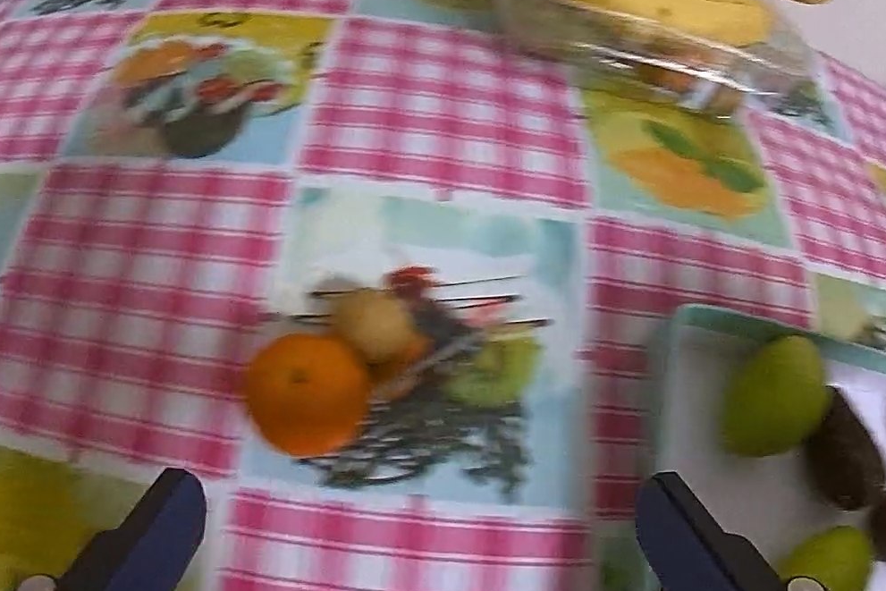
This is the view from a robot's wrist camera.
**To guard the orange @ (308, 390) against a sideways collision with the green fruit @ (775, 402), on which side of the orange @ (308, 390) should a bumper go, right or left?**
right

**Which way, left or right in the camera's view, would the orange @ (308, 390) move if kicked on the side turned toward the green fruit @ (775, 402)?**
left

